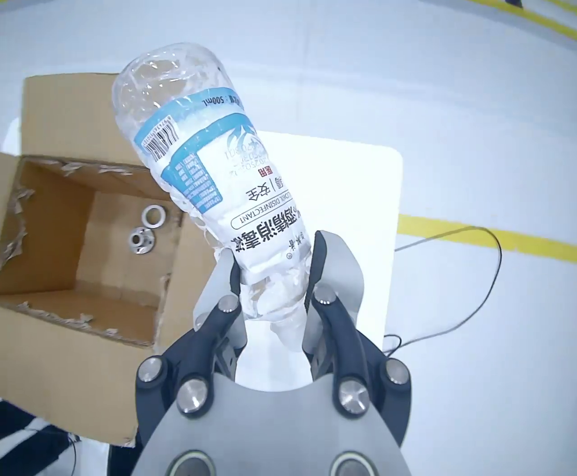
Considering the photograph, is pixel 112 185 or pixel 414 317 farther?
pixel 414 317

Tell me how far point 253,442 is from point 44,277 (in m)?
0.55

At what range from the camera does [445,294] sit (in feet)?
3.23

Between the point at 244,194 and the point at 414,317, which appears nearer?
the point at 244,194

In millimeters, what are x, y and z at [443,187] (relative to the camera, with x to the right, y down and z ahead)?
(781, -238, 1048)

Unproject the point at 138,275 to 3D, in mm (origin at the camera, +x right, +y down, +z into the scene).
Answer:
(-291, 79, 440)

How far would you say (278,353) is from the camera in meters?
0.42

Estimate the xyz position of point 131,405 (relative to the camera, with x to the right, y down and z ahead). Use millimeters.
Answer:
(-181, 202, 254)

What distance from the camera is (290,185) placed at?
449mm

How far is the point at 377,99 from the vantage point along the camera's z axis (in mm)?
1130

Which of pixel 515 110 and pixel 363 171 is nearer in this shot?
pixel 363 171

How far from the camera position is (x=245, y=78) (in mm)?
1173

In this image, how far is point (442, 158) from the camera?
107.0 cm

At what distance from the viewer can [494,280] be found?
990mm

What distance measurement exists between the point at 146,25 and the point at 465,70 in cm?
194.4

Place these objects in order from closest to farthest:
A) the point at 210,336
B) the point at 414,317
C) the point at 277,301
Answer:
the point at 210,336, the point at 277,301, the point at 414,317

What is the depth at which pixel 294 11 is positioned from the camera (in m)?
1.23

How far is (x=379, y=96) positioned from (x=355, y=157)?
37.78 inches

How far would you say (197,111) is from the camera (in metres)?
0.09

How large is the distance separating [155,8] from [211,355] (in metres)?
2.11

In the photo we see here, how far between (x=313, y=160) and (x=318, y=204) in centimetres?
9.6

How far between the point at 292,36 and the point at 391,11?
63.3 cm

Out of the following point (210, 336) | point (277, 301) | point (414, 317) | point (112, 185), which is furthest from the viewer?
point (414, 317)
